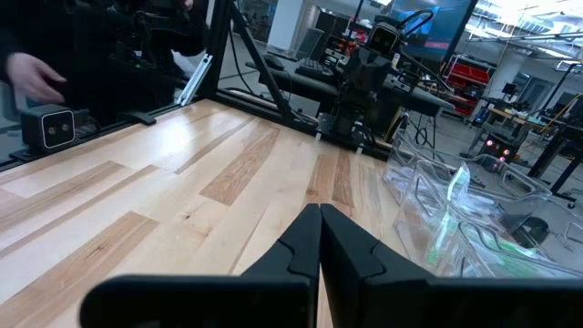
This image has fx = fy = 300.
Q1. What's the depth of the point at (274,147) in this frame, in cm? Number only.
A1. 61.0

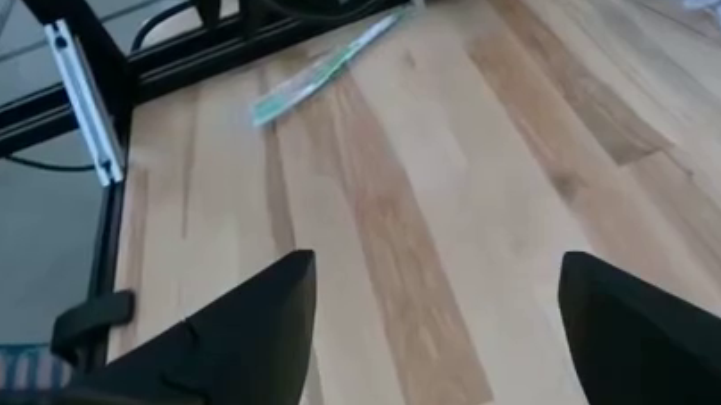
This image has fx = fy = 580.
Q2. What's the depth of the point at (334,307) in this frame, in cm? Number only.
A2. 36.9

